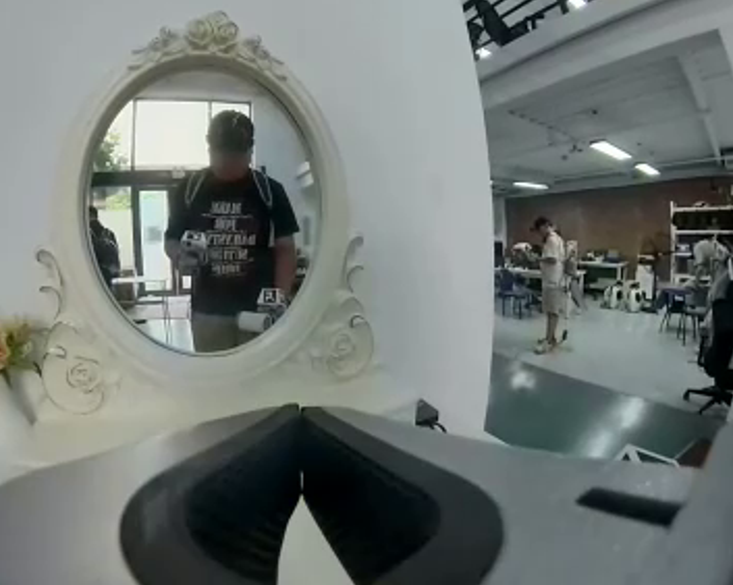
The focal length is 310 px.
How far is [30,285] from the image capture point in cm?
32.9

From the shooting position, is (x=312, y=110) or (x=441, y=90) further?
(x=441, y=90)

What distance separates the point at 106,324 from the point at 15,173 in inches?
12.25

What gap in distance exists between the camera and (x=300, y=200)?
598mm

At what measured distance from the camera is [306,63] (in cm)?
54.0

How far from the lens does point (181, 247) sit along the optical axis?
0.497 m

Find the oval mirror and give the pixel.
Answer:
(212, 212)

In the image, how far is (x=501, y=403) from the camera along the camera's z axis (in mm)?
2667

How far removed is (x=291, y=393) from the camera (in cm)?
60.4

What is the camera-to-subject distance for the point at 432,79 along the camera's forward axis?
0.751m

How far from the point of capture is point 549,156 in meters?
4.520

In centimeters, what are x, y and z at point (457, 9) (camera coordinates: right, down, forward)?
(35.7, -91.6, 81.5)

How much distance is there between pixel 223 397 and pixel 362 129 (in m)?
0.624

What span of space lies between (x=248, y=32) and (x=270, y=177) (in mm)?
306

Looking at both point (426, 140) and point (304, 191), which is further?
point (426, 140)

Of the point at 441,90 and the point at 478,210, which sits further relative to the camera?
the point at 478,210

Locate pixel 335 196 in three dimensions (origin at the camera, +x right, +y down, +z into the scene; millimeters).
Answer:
(-59, -196, 615)

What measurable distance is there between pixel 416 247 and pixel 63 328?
0.747 m
